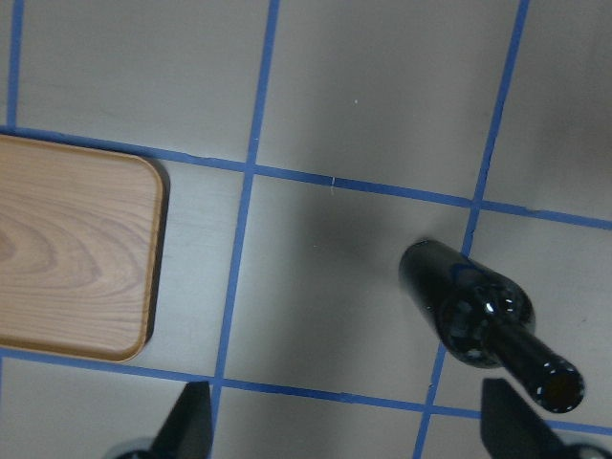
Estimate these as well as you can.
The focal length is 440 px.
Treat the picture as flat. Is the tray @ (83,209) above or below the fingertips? The tray @ (83,209) appears above the fingertips in the picture.
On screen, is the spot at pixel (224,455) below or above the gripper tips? In the image, the spot at pixel (224,455) is below the gripper tips.
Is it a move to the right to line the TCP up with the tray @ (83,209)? No
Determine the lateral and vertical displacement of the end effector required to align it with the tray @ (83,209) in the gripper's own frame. It's 0.244 m left and 0.048 m up.
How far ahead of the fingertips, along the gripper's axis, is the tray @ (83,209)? Roughly 0.301 m ahead of the tips.
